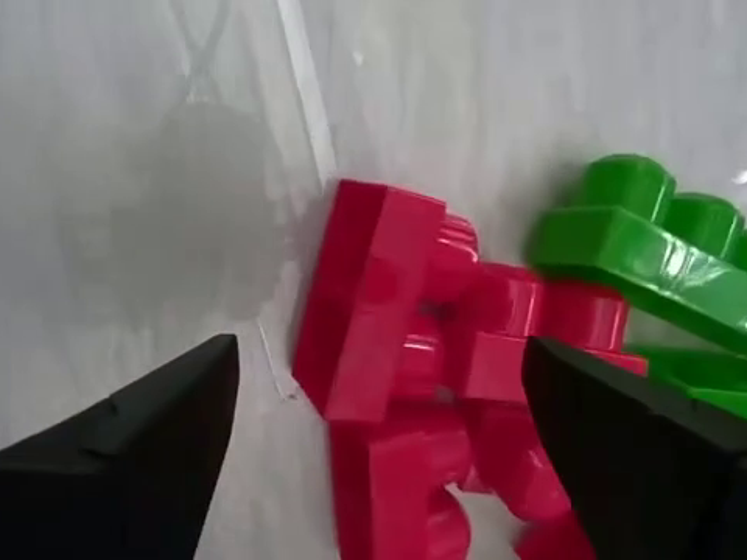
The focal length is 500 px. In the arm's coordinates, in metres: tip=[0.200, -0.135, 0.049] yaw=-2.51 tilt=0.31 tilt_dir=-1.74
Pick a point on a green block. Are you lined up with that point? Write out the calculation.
Green block: pixel (671, 255)
Spot straight below the gripper: (345, 328)
Gap right in the image: about 0.101 m
Gap up in the image: about 0.019 m
Image right, in the arm's axes = (cos(yaw), sin(yaw)) = (cos(-2.51), sin(-2.51)) = (-0.807, -0.590)
Image up, in the arm's axes = (-sin(yaw), cos(yaw)) = (0.590, -0.807)
Move = gap right * image right + gap up * image up = 0.101 * (-0.807, -0.590) + 0.019 * (0.590, -0.807) = (-0.070, -0.075) m
Target = tip + move = (0.200, -0.135) + (-0.070, -0.075) = (0.130, -0.210) m
Length of the move = sqrt((-0.070)^2 + (-0.075)^2) = 0.103 m
Lined up (within 0.02 m)? 0.103 >= 0.02, so no
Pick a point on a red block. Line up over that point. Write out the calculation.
Red block: pixel (372, 304)
Spot straight below the gripper: (345, 328)
Gap right in the image: about 0.008 m
Gap up in the image: about 0.007 m
Image right, in the arm's axes = (cos(yaw), sin(yaw)) = (cos(-2.51), sin(-2.51)) = (-0.807, -0.590)
Image up, in the arm's axes = (-sin(yaw), cos(yaw)) = (0.590, -0.807)
Move = gap right * image right + gap up * image up = 0.008 * (-0.807, -0.590) + 0.007 * (0.590, -0.807) = (-0.002, -0.010) m
Target = tip + move = (0.200, -0.135) + (-0.002, -0.010) = (0.198, -0.145) m
Length of the move = sqrt((-0.002)^2 + (-0.010)^2) = 0.010 m
Lined up before moving (within 0.02 m)? 0.010 < 0.02, so yes
